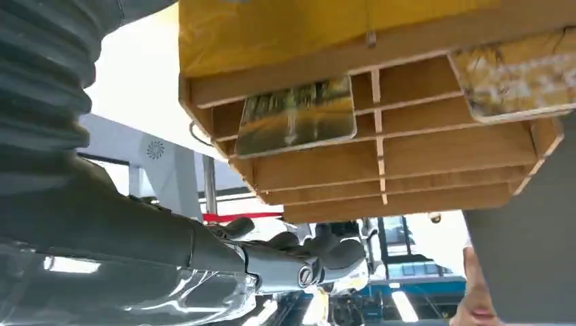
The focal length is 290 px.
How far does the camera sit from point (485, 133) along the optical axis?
0.20 m

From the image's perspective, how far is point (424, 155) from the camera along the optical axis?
206 millimetres

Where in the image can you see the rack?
(380, 136)

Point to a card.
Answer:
(297, 117)

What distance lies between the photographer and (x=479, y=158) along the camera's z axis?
198 mm

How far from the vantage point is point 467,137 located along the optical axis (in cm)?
20.3

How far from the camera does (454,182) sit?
0.22 meters

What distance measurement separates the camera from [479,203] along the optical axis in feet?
0.77
